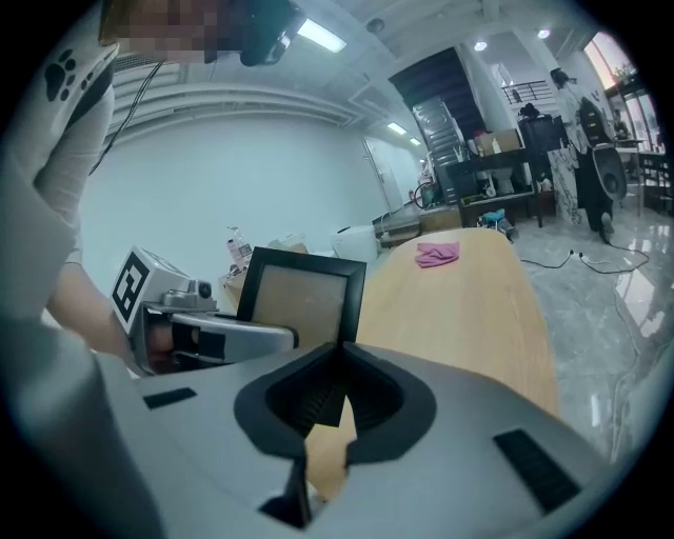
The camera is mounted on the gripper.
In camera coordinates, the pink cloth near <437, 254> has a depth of 51 centimetres.
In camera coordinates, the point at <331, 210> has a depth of 238 centimetres.
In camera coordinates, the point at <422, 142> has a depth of 486 centimetres.
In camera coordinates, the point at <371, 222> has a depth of 313 centimetres.
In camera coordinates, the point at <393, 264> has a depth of 63 centimetres.
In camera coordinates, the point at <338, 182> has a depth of 254 centimetres.
